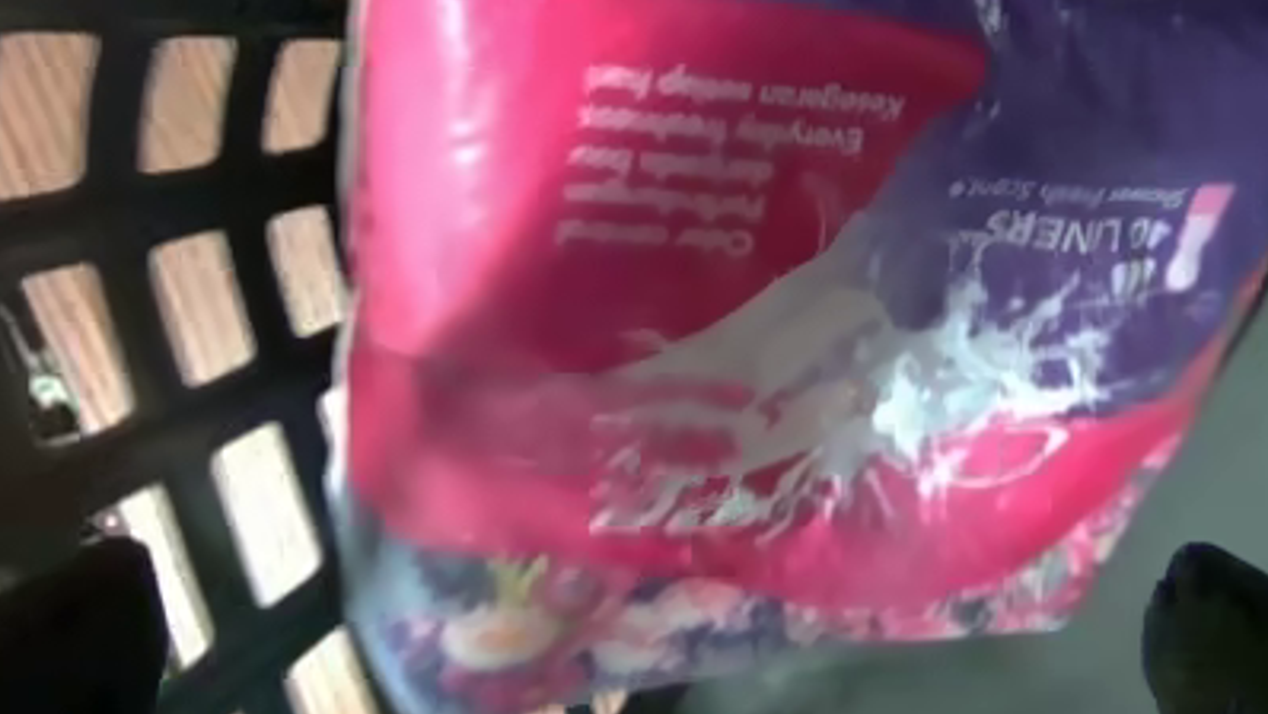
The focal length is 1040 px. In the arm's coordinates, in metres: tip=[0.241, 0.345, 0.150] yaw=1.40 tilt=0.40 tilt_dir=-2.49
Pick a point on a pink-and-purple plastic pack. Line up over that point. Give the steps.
Pink-and-purple plastic pack: at (833, 266)
Where the gripper would land: (742, 431)
Offset right in the image ≈ 0.010 m
Offset up in the image ≈ 0.023 m
Image right, in the arm's axes = (cos(yaw), sin(yaw)) = (cos(1.40), sin(1.40)) = (0.170, 0.985)
Image up, in the arm's axes = (-sin(yaw), cos(yaw)) = (-0.985, 0.170)
Move = offset right × image right + offset up × image up = 0.010 × (0.170, 0.985) + 0.023 × (-0.985, 0.170) = (-0.021, 0.014) m
Goal = tip + move = (0.241, 0.345) + (-0.021, 0.014) = (0.220, 0.359) m
Length of the move = √((-0.021)² + 0.014²) = 0.025 m
Lined up before moving (within 0.02 m)? 0.025 ≥ 0.02, so no
